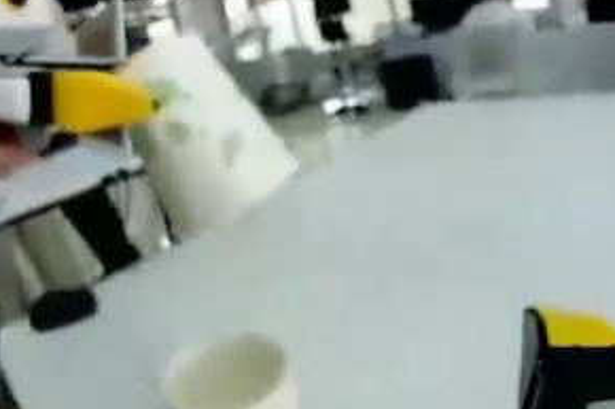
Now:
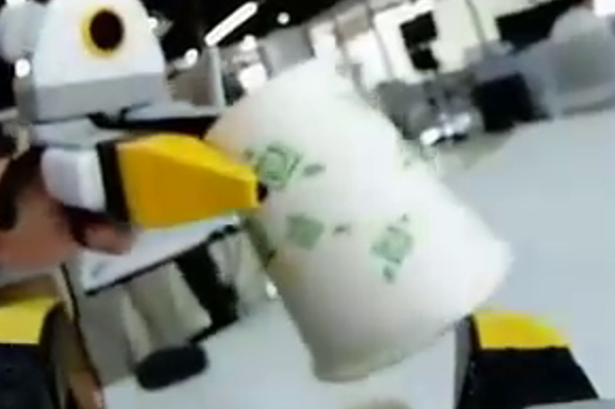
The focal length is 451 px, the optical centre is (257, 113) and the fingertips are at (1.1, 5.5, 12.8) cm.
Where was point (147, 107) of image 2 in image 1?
[43, 54]
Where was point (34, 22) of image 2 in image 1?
out of view
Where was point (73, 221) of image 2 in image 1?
out of view
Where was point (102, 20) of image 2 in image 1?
out of view
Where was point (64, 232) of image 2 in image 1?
out of view
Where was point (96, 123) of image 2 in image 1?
[4, 62]
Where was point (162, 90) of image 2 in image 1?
[65, 39]
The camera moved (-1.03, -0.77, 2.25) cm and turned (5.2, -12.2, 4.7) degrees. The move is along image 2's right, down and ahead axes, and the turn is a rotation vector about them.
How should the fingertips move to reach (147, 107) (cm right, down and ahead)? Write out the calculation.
In image 1: (43, 54)
Lens distortion: too large to triangulate
Depth ≈ 24.2 cm
Right of the camera = (x - centre x) · depth / focal length = (147 - 257) · 24.2 / 451 = -5.9 cm
Down from the camera = (y - centre y) · depth / focal length = (107 - 113) · 24.2 / 451 = -0.3 cm
Offset = (right, down, depth) - fingertips = (-5.9, -0.3, 24.2) - (1.1, 5.5, 12.8) = (-7.0, -5.8, 11.4) cm
Between the fingers? no
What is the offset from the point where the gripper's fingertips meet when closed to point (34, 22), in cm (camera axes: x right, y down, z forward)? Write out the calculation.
In image 1: out of view, so can't triangulate
Depth ≈ 21.8 cm
Right of the camera ≈ -12.0 cm
Down from the camera ≈ -4.9 cm
Offset = (right, down, depth) - fingertips = (-12.0, -4.9, 21.8) - (1.1, 5.5, 12.8) = (-13.1, -10.4, 9.0) cm
Between the fingers? no
